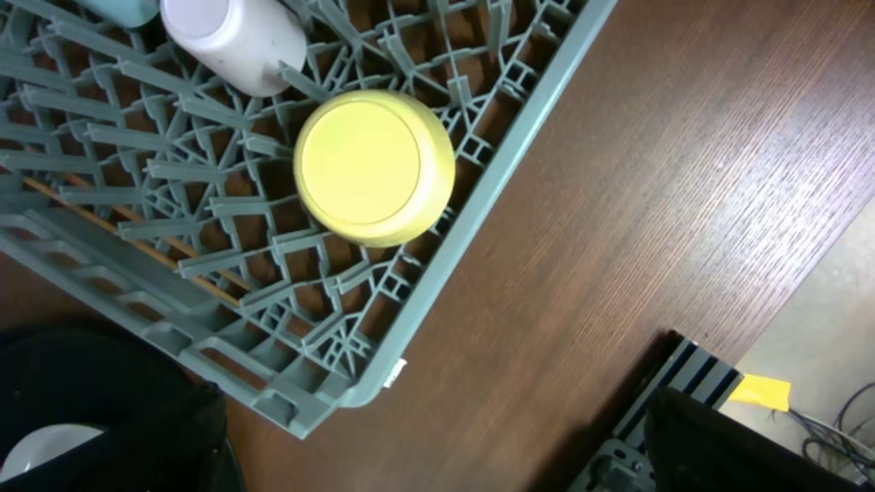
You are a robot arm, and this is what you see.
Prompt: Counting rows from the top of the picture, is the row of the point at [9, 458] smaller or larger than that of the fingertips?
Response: larger

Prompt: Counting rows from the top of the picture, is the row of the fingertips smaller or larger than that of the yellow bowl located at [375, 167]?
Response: larger

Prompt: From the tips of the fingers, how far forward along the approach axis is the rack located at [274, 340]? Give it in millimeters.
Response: 252 mm

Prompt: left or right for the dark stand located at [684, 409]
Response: right

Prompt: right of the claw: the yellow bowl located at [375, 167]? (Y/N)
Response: N

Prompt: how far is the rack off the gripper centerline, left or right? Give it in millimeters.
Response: left by 145 mm

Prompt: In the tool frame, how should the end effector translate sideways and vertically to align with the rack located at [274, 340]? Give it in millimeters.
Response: left by 145 mm and down by 172 mm

